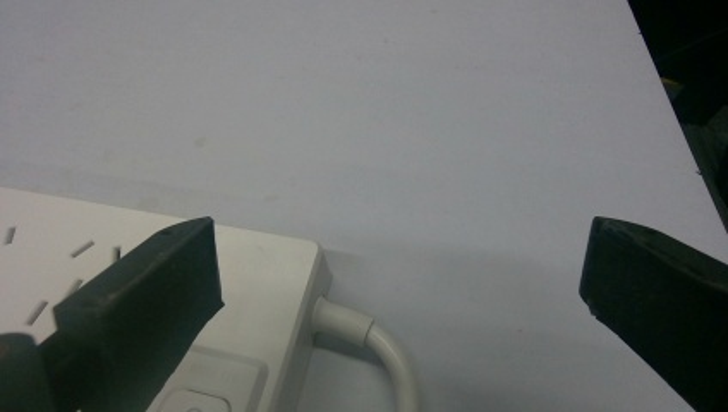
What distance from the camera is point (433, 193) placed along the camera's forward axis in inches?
6.96

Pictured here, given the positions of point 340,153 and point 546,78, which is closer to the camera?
point 340,153

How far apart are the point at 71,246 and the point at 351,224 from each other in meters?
0.106

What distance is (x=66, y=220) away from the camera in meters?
0.141

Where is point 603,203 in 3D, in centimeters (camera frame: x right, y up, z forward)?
(11.2, 0.2, 17.1)

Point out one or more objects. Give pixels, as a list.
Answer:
- cable (378, 342)

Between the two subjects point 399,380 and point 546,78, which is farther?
point 546,78

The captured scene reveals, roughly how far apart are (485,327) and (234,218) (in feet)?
0.379

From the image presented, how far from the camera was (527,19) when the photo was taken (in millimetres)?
271

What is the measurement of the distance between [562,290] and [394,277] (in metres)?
0.066

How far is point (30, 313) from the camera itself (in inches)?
4.69

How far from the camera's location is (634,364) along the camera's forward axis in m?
0.130

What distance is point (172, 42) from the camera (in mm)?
261

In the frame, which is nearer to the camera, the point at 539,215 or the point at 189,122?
the point at 539,215

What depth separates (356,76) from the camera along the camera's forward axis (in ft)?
0.762

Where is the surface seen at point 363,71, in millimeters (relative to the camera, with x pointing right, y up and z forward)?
(0, 86, 236)

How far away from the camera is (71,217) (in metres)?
0.142

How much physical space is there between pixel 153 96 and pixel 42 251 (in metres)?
0.124
